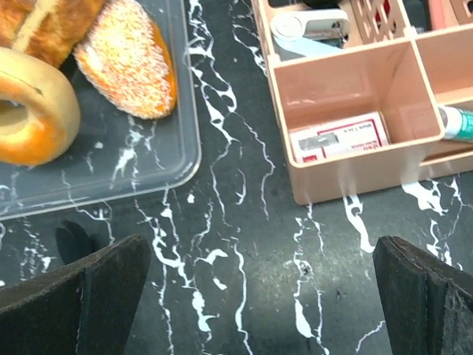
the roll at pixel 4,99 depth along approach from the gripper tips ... 0.126 m
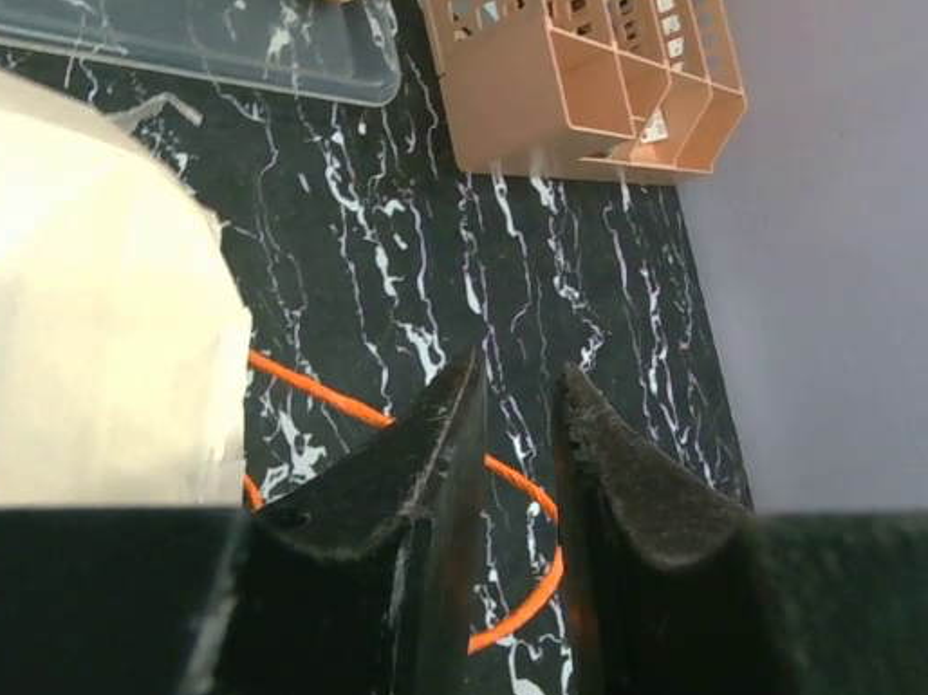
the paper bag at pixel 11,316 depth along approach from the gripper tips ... 0.021 m
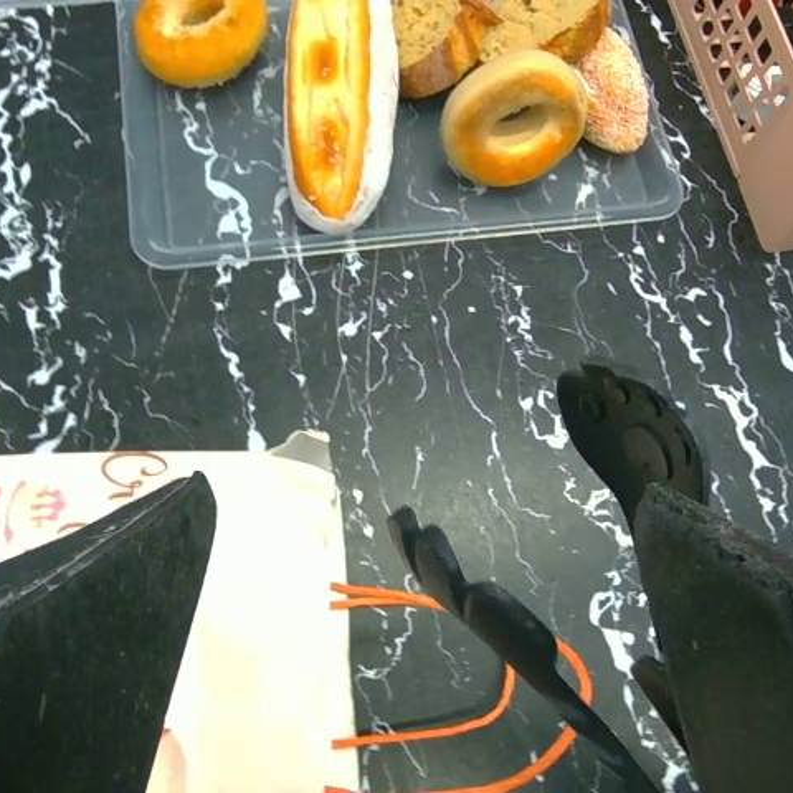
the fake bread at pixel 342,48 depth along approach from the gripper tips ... 0.386 m
